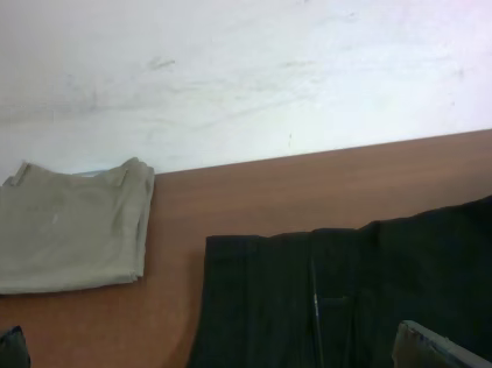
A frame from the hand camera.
the dark garment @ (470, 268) distance along gripper axis (millimetres): 215
